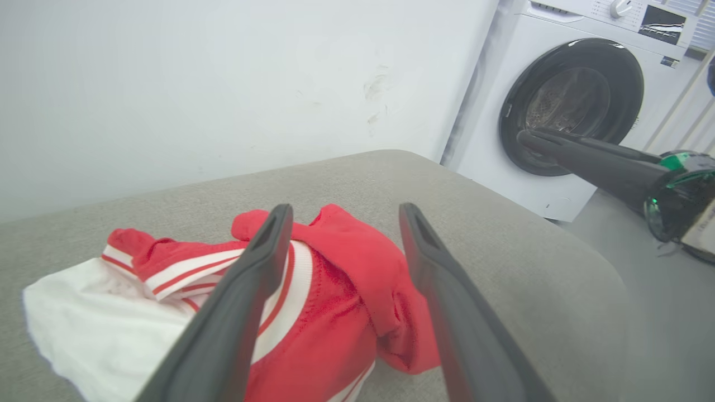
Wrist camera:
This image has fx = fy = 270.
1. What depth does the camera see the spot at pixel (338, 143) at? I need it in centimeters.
74.1
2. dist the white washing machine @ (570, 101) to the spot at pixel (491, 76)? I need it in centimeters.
28.2
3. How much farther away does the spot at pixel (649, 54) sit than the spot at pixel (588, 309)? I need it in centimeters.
37.5
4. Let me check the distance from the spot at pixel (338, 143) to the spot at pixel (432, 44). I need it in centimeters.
34.8
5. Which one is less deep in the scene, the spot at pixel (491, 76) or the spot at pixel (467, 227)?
spot at pixel (467, 227)
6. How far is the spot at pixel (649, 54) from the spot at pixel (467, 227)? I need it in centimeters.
81.3
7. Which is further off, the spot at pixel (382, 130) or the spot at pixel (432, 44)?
spot at pixel (382, 130)
